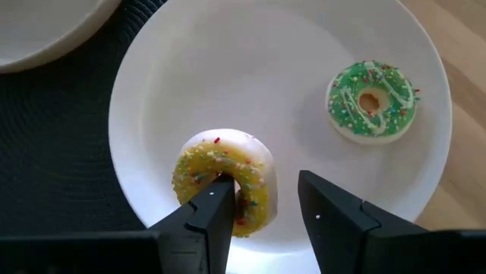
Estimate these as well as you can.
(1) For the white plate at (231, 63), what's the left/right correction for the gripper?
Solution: 2.1 centimetres to the left
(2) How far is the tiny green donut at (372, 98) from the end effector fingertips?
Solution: 8.3 centimetres
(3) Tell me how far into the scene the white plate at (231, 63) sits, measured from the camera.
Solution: 17.4 centimetres
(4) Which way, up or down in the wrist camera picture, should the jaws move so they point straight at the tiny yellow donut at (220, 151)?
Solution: Up
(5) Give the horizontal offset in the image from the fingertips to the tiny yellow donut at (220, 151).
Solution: 2.0 centimetres to the left
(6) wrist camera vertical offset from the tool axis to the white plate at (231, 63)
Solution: 4.4 centimetres up
